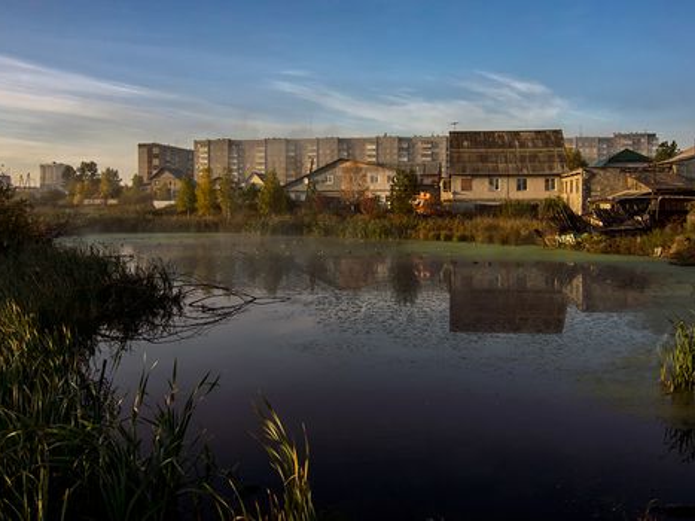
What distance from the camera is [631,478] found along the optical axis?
5483mm

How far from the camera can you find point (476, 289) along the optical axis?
16.7 m

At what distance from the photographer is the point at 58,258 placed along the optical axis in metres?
13.7

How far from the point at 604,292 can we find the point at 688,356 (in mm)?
8517

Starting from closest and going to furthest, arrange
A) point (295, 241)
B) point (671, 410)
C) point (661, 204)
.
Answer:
point (671, 410) → point (661, 204) → point (295, 241)

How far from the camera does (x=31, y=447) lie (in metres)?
4.35

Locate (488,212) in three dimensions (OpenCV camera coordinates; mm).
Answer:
(8552, -2924, 40590)

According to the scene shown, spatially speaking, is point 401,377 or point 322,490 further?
point 401,377

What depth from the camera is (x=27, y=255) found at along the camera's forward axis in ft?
43.9

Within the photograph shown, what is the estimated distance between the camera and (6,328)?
24.8 feet

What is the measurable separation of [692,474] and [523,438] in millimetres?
1482

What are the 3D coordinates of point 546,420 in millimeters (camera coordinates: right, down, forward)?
(2065, 1656, 6925)

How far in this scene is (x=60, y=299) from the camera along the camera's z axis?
1142 centimetres

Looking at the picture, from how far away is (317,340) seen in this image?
11.0m

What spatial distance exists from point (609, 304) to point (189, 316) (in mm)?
8721

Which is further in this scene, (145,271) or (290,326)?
(145,271)

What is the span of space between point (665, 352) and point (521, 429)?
3951 millimetres

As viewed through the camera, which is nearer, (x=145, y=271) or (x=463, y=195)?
(x=145, y=271)

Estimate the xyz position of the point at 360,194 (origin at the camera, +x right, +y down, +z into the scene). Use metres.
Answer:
(1.03, -5.04, 51.53)

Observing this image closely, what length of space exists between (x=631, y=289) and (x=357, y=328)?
801 cm

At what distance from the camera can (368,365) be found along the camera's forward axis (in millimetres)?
9277

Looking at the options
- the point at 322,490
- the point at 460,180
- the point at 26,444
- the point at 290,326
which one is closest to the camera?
the point at 26,444

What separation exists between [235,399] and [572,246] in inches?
903
